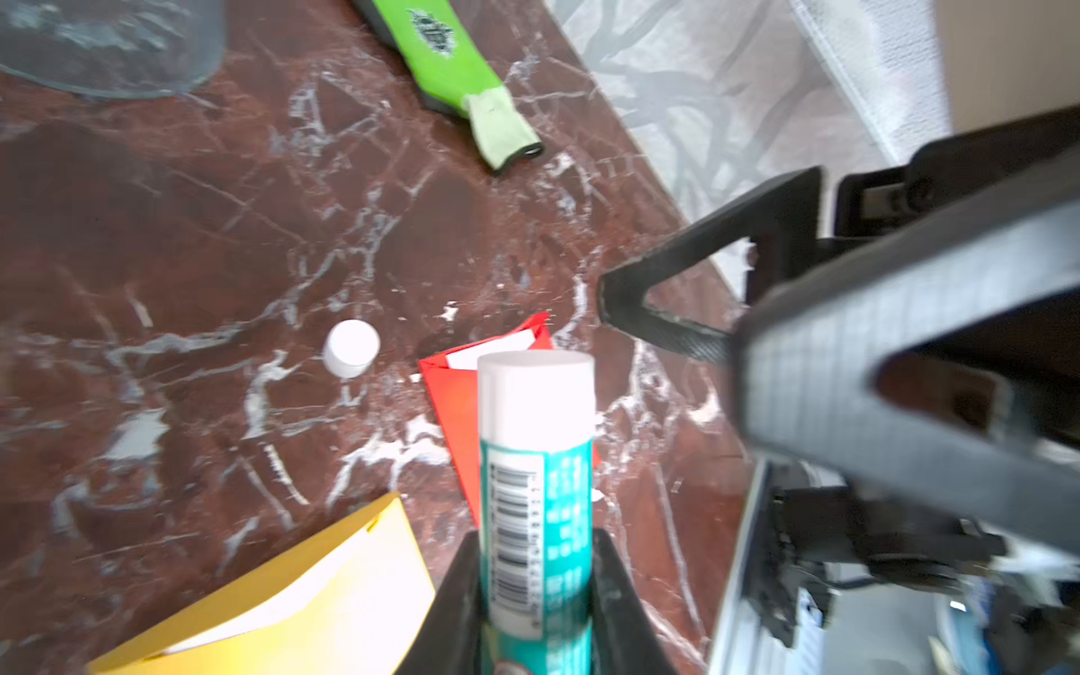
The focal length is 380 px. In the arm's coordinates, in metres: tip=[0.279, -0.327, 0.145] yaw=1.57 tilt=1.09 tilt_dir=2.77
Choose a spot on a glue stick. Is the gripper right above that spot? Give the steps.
Glue stick: at (535, 468)
Going straight down, the gripper lands at: (538, 549)
Error right in the picture ≈ -0.023 m
Error up in the picture ≈ 0.011 m
Picture right, in the arm's axes = (cos(yaw), sin(yaw)) = (cos(1.57), sin(1.57)) = (0.001, 1.000)
Picture up, in the arm's axes = (-sin(yaw), cos(yaw)) = (-1.000, 0.001)
Move = error right * picture right + error up * picture up = -0.023 * (0.001, 1.000) + 0.011 * (-1.000, 0.001) = (-0.011, -0.023) m
New position = tip + move = (0.279, -0.327) + (-0.011, -0.023) = (0.268, -0.350) m
Length of the move = sqrt((-0.011)^2 + (-0.023)^2) = 0.025 m
Lined up (within 0.02 m)? 0.025 >= 0.02, so no
